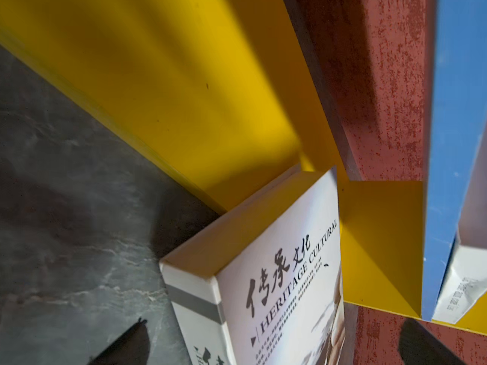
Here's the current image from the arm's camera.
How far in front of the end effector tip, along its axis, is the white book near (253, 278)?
4.6 cm forward.
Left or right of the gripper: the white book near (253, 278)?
I'd say left.
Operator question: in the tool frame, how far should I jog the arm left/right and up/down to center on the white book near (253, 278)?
Move the gripper 1.2 cm left and 2.0 cm down.
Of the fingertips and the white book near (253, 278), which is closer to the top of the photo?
The white book near (253, 278) is nearer the top of the photo than the fingertips.
